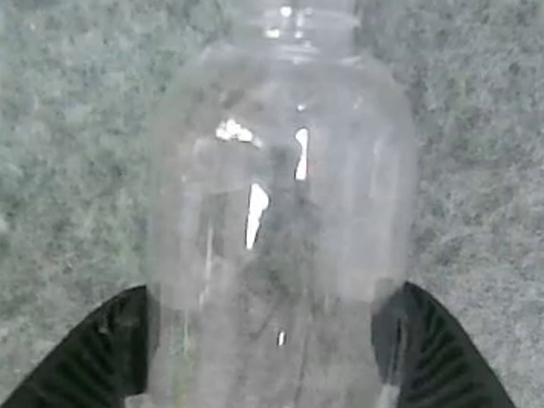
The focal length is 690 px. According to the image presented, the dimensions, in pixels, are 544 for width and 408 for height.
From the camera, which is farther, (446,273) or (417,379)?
(446,273)

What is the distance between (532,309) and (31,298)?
0.361 feet

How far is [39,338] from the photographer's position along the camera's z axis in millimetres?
143

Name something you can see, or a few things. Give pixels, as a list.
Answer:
- clear uncapped bottle [281, 215]

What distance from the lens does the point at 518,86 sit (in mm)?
144

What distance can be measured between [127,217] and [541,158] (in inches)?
3.50

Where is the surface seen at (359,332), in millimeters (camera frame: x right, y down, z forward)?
(17, 25, 135)

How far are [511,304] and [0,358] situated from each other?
0.366 ft

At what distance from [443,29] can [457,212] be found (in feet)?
0.128

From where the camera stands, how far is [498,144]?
0.147 m

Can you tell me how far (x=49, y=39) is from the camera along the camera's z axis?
12.9 centimetres

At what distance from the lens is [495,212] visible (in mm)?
151

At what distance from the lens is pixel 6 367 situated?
0.473 ft

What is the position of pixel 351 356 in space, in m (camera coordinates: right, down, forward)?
(0.016, 0.030, 0.136)

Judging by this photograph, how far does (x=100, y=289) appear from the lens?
142mm

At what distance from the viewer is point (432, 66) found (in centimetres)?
14.0

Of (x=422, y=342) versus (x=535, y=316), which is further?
(x=535, y=316)
